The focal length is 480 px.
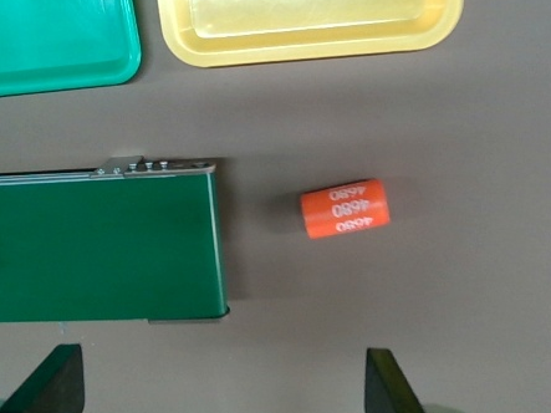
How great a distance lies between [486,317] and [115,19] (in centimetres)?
50.4

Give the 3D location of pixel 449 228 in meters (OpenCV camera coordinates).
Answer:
(0.183, 0.022, 0.513)

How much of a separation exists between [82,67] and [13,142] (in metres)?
0.117

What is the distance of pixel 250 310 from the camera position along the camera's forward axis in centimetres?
55.8

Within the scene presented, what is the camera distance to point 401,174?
49.4cm

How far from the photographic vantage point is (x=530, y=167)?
0.486 m

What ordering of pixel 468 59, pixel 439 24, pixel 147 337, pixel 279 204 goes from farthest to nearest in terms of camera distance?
pixel 147 337 → pixel 279 204 → pixel 468 59 → pixel 439 24

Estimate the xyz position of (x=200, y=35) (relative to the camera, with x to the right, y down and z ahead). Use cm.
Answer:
(-7.1, -16.3, 45.0)

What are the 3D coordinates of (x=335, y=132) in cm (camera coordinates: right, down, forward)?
(5.9, -7.4, 48.0)

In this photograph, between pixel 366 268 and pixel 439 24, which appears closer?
pixel 439 24

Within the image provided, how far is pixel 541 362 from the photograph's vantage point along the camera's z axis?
0.568 metres

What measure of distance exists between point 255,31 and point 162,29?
87mm

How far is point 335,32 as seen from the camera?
0.440 m

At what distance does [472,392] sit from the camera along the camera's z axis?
1.925 feet

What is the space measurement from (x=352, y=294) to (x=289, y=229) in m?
0.105

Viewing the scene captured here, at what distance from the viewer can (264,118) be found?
1.567 ft

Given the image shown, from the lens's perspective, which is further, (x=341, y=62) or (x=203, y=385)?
(x=203, y=385)

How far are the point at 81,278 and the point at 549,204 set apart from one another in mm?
478

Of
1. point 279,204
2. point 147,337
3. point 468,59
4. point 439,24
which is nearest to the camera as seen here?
point 439,24

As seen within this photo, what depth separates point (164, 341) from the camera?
578 millimetres

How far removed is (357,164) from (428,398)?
1.011ft

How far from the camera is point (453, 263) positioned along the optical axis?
1.730ft

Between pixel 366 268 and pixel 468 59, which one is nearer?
pixel 468 59
